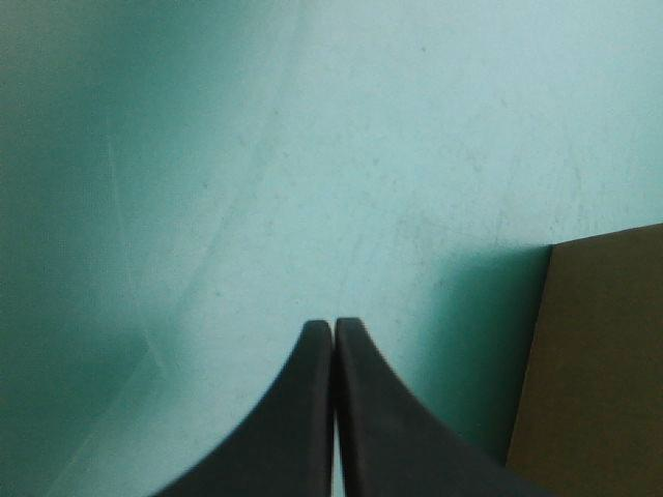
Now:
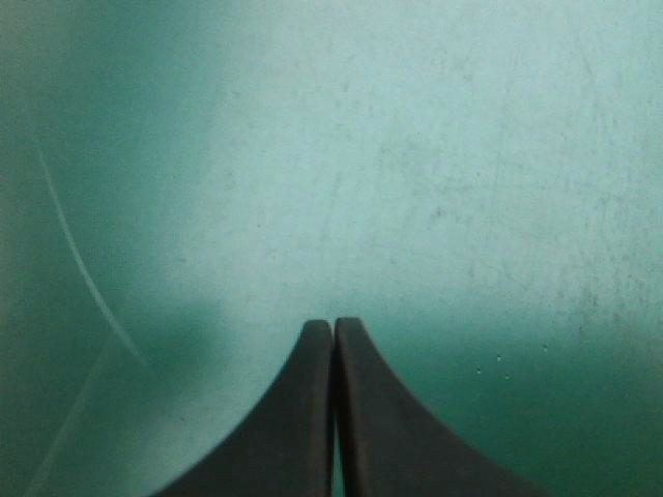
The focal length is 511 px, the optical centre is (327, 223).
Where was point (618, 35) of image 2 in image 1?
[605, 150]
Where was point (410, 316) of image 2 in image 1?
[407, 373]
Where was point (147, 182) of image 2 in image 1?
[200, 221]
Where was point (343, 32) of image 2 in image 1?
[379, 115]
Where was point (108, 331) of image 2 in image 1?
[146, 349]
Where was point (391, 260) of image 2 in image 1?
[396, 319]
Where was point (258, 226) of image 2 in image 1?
[287, 272]
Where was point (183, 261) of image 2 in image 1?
[220, 295]
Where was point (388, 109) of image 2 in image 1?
[409, 186]
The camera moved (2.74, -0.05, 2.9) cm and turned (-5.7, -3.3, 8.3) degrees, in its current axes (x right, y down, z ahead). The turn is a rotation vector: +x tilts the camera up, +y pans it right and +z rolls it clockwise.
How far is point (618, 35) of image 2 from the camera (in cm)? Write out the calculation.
Same point in image 1: (605, 150)
Lens distortion: small
With the camera's turn undone = (605, 150) rotated by (5.7, 3.3, -8.3) degrees = (633, 50)
Parallax in x = 633 - 618 = 15 px
Pixels from centre = 633 - 327 = 306 px
Depth = (focal length * move right - pixels from centre * move ahead) / parallax = (511 * 2.74 - 306 * 2.9) / 15 = (1400.14 - 887.4) / 15 = 512.74 / 15 = 34.2 cm
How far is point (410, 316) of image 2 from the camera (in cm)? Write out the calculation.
Same point in image 1: (407, 373)
Lens distortion: small
With the camera's turn undone = (407, 373) rotated by (5.7, 3.3, -8.3) degrees = (452, 306)
Parallax in x = 452 - 410 = 42 px
Pixels from centre = 452 - 327 = 125 px
Depth = (focal length * move right - pixels from centre * move ahead) / parallax = (511 * 2.74 - 125 * 2.9) / 42 = (1400.14 - 362.5) / 42 = 1037.64 / 42 = 24.7 cm
